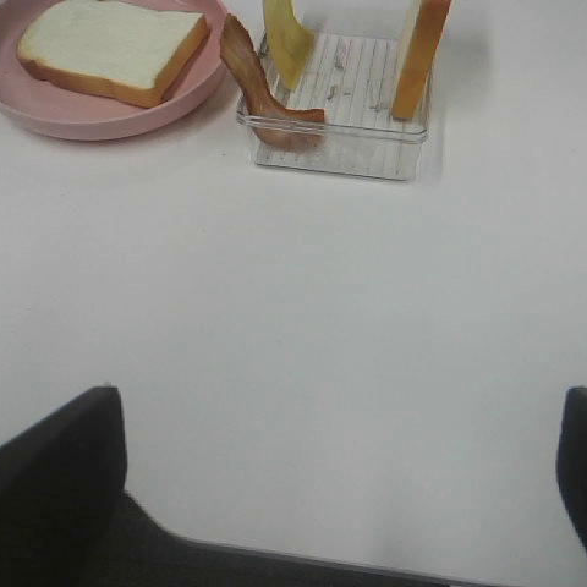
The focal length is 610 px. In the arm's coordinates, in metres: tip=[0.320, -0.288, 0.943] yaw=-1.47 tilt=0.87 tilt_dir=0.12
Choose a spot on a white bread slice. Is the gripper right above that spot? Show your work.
White bread slice: at (125, 51)
Going straight down, the gripper lands at: (343, 541)
Gap right in the image ~ -0.168 m
Gap up in the image ~ 0.350 m
Image right, in the arm's axes = (cos(yaw), sin(yaw)) = (cos(-1.47), sin(-1.47)) = (0.101, -0.995)
Image up, in the arm's axes = (-sin(yaw), cos(yaw)) = (0.995, 0.101)
Move = gap right * image right + gap up * image up = -0.168 * (0.101, -0.995) + 0.350 * (0.995, 0.101) = (0.331, 0.203) m
Target = tip + move = (0.320, -0.288) + (0.331, 0.203) = (0.651, -0.085) m
Distance to move = sqrt(0.331**2 + 0.203**2) = 0.388 m
Lined up (within 0.02 m)? 0.388 >= 0.02, so no
